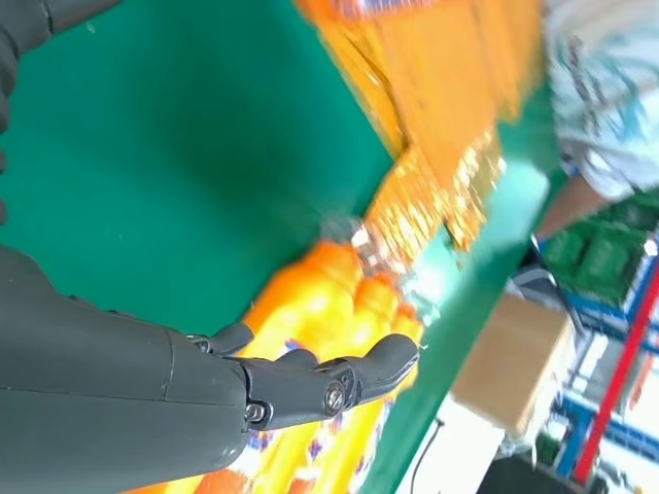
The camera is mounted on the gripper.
Query: Is it the case that point column 230, row 51 lies farther from the camera than point column 526, row 373?
Result: nope
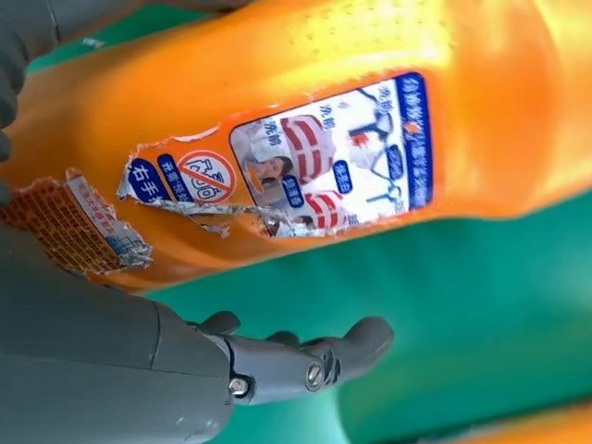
Query: Is it the case that point column 532, row 298 lies farther from the camera than point column 533, row 384?
Result: nope
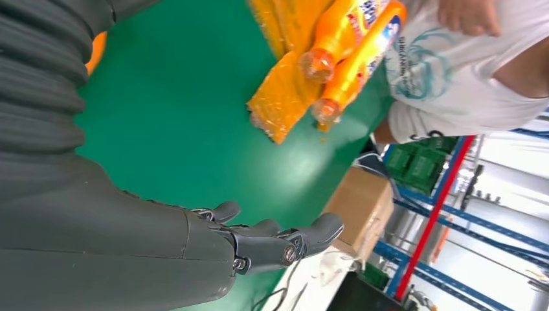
Query: Is it the case that point column 288, row 187 lies farther from the camera than point column 216, row 72?
Result: yep
